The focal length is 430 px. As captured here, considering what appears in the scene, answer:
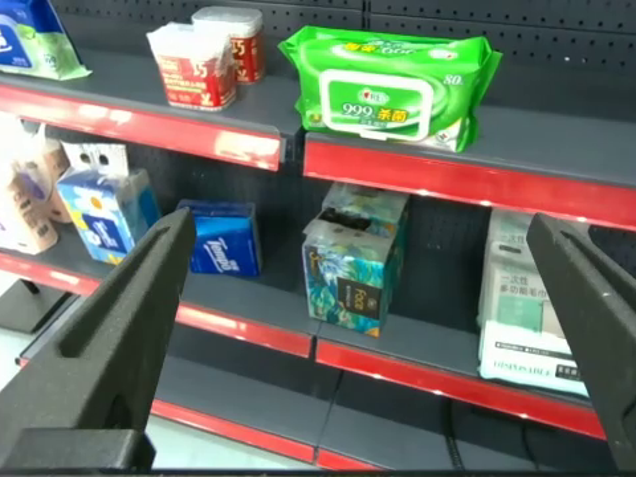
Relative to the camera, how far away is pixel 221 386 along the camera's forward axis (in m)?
1.029

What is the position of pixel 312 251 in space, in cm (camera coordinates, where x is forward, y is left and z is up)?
(65.0, 0.8, -1.9)

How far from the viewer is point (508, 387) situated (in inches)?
26.04

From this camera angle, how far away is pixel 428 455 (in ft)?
3.026

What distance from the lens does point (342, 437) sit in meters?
0.945

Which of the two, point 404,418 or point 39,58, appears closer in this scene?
point 39,58

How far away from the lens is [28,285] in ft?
4.462

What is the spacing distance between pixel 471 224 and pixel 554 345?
0.271 m

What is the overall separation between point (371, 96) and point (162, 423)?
37.78 inches

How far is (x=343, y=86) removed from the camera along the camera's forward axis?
435 mm

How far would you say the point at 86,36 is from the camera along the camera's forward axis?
0.719 m

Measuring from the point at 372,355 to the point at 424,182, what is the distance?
13.95 inches

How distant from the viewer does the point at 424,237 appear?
2.934 feet

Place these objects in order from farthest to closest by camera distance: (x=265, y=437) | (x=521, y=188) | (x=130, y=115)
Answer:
1. (x=265, y=437)
2. (x=130, y=115)
3. (x=521, y=188)

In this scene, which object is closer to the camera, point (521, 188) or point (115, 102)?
point (521, 188)

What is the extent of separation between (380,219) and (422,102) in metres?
0.276

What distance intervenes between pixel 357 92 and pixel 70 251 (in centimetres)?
71.4

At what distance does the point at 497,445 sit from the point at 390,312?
44.4 centimetres

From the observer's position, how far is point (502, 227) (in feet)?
2.495

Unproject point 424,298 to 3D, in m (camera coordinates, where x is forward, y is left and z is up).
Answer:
(0.806, -0.199, -0.112)

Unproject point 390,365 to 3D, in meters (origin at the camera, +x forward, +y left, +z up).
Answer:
(0.704, -0.118, -0.205)

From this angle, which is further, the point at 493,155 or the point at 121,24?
the point at 121,24

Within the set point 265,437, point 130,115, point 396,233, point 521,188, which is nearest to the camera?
point 521,188
